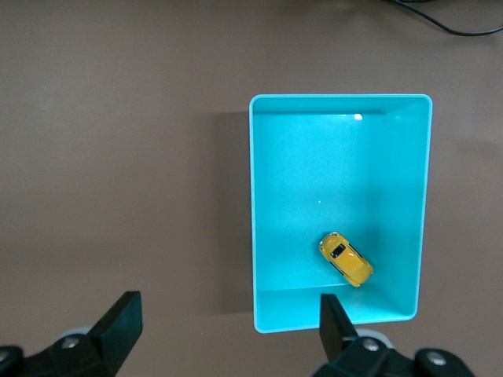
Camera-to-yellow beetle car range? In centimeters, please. Its depth is about 49.1 centimeters.
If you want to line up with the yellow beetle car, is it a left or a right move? Right for the yellow beetle car.
